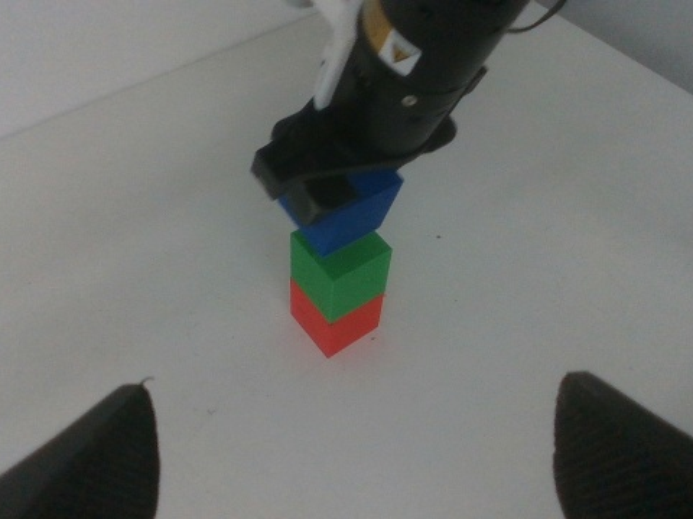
(1) How far to go forward till I'm level with the green cube (centimetres)?
Solution: 29.6
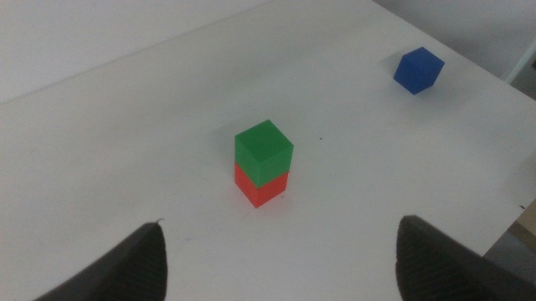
(2) How far to go forward till I'm level with the green cube (centimetres)?
Solution: 30.9
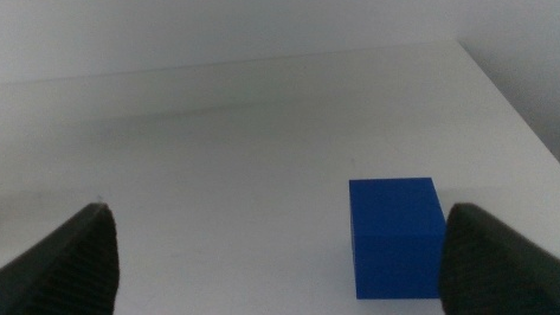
(3) How far to go forward till I'm level with the blue cube (centimetres)?
Solution: 16.0
